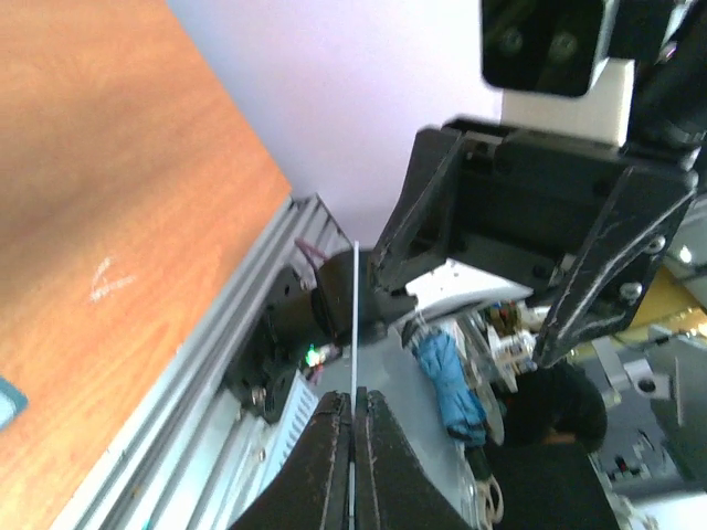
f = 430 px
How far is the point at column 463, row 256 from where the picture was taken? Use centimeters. Around 21.2cm.
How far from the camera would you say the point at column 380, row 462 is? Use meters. Roughly 0.064m.
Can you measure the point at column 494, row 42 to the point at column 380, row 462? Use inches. Best guess: 6.2in.
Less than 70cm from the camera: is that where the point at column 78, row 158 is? yes
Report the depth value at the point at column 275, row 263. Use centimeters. About 52.8cm.
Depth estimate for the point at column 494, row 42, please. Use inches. Roughly 6.3in from the viewpoint.
